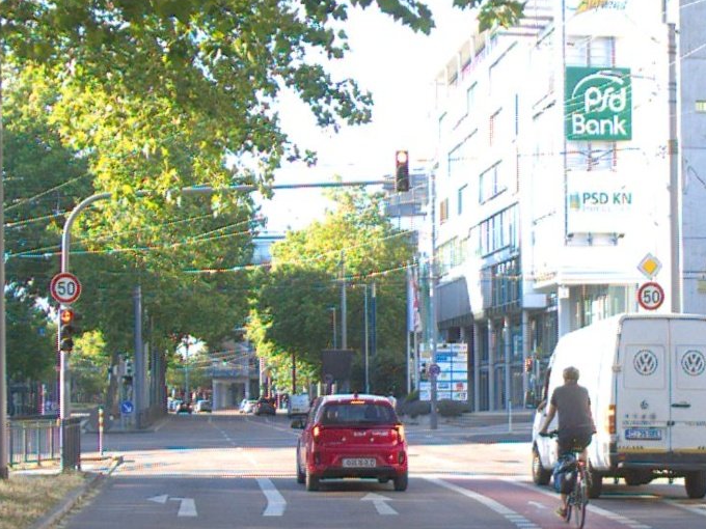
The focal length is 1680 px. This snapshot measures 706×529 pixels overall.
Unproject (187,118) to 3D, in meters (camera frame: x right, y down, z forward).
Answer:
(-2.39, -2.02, 24.82)

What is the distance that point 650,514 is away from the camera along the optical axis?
68.6 feet

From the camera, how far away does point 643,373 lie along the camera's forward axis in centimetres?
2383

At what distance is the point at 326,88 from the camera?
2112 cm

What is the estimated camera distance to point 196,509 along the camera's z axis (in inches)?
850

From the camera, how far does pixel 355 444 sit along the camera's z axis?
86.2ft

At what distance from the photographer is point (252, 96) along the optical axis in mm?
23778

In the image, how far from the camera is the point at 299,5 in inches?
488

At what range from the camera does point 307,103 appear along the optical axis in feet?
71.6

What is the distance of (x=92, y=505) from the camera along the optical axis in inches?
888

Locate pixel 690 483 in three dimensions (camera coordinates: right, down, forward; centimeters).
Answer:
(522, 322, 2545)
